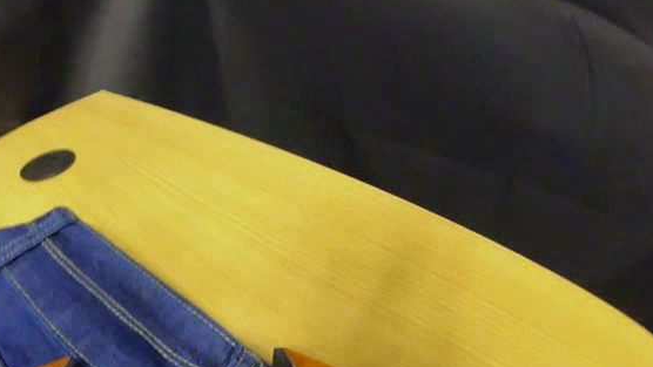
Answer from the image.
- how far away is pixel (234,74) from the camera in this shot
- 59.0 cm
- From where this photo was taken, how far away is pixel (139,266)?
- 17.5 cm
- What's the distance to pixel (120,62) from the camera position?
- 43.6 cm
- Taking pixel (9,156) as the closer one, how much farther is pixel (345,19)?
- 22.9 cm
- Is the distance from the camera to pixel (278,202) smaller than the distance from the camera to pixel (411,70)? True or false?
- True
